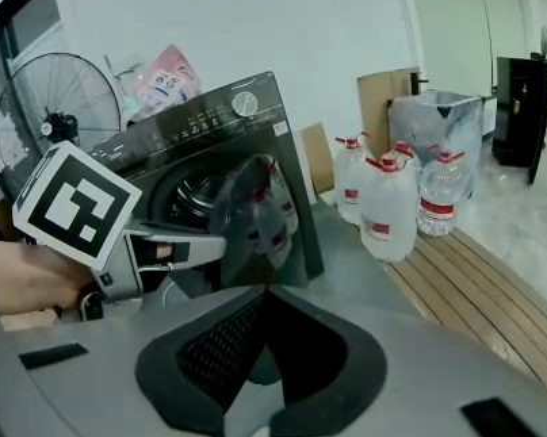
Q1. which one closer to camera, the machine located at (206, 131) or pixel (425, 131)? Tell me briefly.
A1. The machine located at (206, 131), it seems.

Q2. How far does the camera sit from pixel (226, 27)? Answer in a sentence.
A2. The camera is 83.9 centimetres from pixel (226, 27).

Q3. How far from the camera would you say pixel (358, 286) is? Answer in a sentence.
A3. Its depth is about 83.7 centimetres.

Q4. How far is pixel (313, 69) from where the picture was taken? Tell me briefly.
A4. Around 106.8 centimetres.

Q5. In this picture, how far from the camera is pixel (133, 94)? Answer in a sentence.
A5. It's about 42.9 centimetres away.

